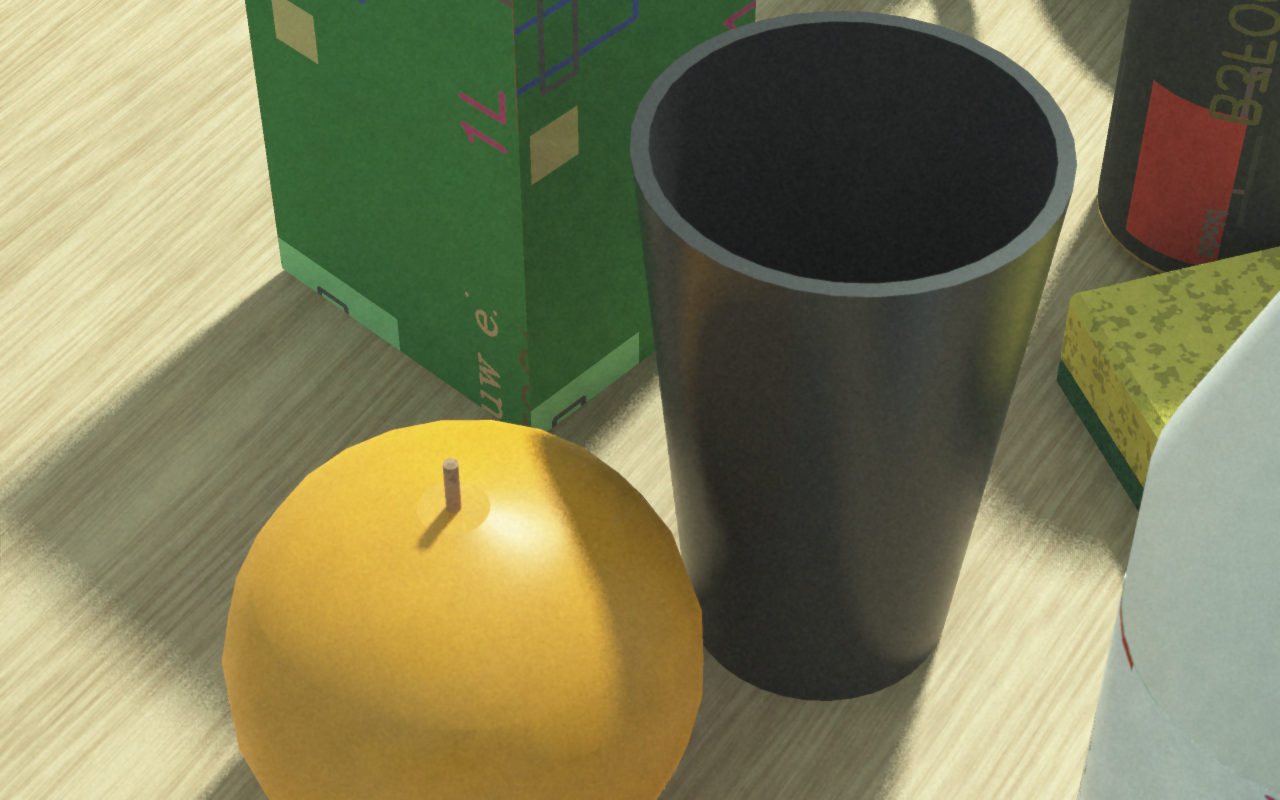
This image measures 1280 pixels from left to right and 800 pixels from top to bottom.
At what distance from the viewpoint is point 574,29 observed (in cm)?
44.6

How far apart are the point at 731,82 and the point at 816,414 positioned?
0.06 m

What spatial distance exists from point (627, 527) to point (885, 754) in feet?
0.27

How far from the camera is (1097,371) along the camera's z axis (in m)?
0.50

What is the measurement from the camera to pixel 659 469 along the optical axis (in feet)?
1.65

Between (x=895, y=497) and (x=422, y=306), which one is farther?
(x=422, y=306)

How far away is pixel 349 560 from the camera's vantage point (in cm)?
39.1

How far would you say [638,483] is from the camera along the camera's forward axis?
0.50 m

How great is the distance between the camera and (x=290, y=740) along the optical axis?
1.287 feet

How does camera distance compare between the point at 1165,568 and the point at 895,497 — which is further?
the point at 895,497

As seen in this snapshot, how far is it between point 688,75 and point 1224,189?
15.4cm

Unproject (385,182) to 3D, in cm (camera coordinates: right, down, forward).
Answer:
(-5.1, -4.3, 49.3)

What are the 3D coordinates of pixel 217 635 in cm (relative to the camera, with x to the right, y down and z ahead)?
(-8.1, 4.5, 47.3)

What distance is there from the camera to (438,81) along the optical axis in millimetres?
459

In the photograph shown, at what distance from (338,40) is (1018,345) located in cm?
15.2

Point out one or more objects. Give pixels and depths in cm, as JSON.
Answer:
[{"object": "cup", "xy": [835, 381], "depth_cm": 39.0}]

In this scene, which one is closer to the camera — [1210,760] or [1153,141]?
[1210,760]

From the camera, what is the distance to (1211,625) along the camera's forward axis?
11.77 inches
